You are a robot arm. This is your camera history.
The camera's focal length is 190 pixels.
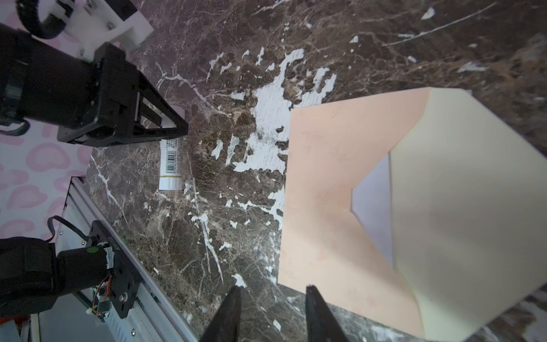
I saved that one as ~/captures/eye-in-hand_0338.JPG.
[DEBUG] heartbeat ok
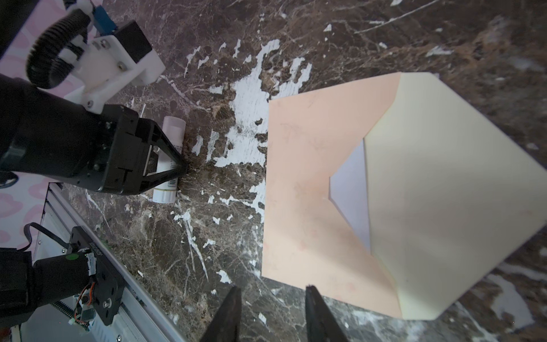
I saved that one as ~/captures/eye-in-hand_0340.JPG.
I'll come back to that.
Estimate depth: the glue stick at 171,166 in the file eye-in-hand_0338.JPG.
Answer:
approx. 25.5 centimetres
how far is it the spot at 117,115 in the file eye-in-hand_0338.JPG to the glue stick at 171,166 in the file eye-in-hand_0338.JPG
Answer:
approx. 10.3 centimetres
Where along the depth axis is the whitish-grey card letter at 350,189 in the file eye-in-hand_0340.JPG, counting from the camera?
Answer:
approx. 15.0 centimetres
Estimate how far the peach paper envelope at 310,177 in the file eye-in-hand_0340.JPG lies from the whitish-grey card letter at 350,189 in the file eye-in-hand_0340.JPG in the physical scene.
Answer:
approx. 3.4 centimetres
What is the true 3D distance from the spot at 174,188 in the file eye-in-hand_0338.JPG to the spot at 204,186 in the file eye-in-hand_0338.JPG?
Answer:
approx. 4.8 centimetres
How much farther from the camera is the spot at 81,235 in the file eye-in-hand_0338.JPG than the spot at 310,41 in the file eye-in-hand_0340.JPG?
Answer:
20.3 centimetres
